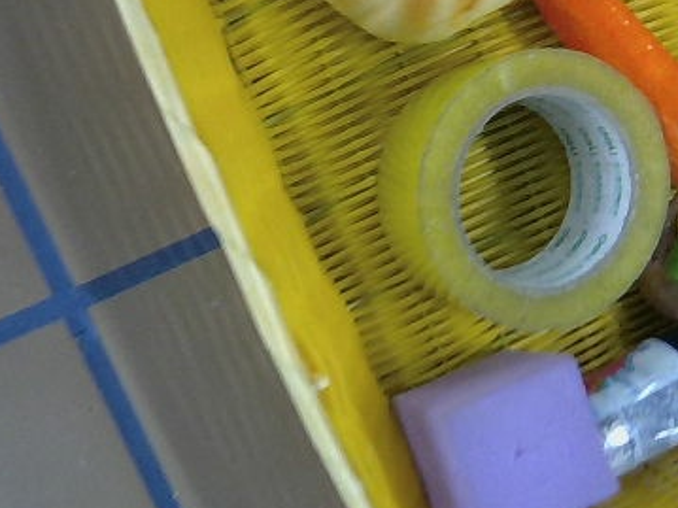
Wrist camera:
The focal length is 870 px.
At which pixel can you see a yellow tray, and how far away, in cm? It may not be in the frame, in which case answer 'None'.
(195, 112), 25.8cm
